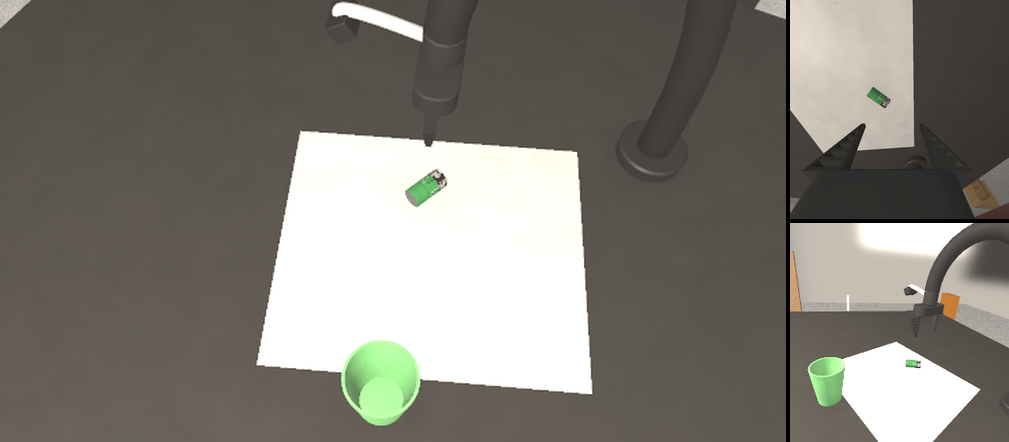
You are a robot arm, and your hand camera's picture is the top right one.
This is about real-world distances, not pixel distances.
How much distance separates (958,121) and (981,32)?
0.687 ft

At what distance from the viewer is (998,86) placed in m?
0.23

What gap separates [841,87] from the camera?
0.23 m

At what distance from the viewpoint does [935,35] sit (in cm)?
18.2

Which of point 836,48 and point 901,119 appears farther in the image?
point 901,119

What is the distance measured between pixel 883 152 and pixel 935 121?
215 mm

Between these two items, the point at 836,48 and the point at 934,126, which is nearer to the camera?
the point at 836,48

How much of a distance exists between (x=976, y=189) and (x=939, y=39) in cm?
288.3

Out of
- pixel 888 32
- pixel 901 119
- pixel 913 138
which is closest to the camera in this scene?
pixel 888 32

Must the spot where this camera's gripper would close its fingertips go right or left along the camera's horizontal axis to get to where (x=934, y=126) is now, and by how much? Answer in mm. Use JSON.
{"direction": "right", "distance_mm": 117}

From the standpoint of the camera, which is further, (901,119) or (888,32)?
(901,119)

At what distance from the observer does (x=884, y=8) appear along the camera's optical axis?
162mm

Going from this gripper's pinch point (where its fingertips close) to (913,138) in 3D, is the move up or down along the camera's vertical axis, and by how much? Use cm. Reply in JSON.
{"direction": "down", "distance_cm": 7.4}

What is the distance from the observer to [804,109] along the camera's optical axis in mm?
258

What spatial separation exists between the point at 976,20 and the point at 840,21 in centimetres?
23.7

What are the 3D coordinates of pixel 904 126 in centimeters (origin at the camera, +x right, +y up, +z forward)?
(1.6, -5.1, 29.4)

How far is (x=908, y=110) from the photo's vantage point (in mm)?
266

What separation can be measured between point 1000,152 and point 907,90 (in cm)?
43.4

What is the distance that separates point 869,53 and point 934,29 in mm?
129

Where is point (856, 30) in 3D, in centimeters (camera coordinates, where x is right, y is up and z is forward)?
(-7.8, 14.1, 17.7)

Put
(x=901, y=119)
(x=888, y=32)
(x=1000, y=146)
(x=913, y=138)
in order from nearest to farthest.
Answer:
1. (x=888, y=32)
2. (x=901, y=119)
3. (x=913, y=138)
4. (x=1000, y=146)

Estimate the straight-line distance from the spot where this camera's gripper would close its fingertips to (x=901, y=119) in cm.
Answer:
14.0

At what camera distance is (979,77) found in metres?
0.22

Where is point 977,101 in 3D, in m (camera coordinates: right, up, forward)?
(0.202, 0.021, 0.255)

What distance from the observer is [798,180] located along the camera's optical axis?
0.45 m

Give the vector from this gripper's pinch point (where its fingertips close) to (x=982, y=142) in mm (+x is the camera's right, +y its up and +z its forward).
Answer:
(293, -90, 194)

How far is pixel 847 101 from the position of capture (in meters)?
0.25
